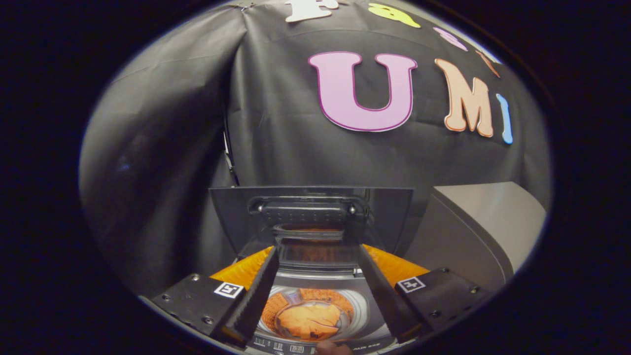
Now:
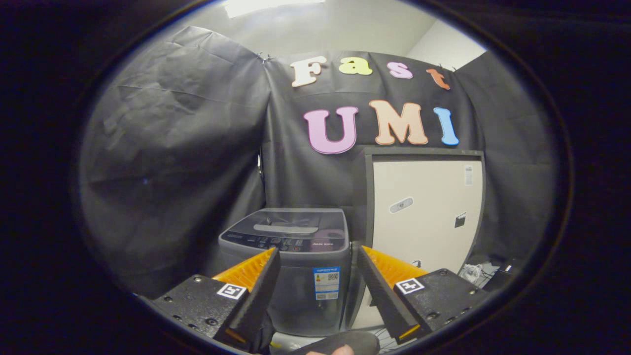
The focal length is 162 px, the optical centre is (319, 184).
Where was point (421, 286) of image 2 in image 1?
on the gripper
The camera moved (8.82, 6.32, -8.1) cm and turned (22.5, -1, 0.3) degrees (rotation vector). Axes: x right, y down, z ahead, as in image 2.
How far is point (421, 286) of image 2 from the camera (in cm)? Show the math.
In image 1: it moves with the camera, so can't triangulate
Depth ≈ 6.0 cm
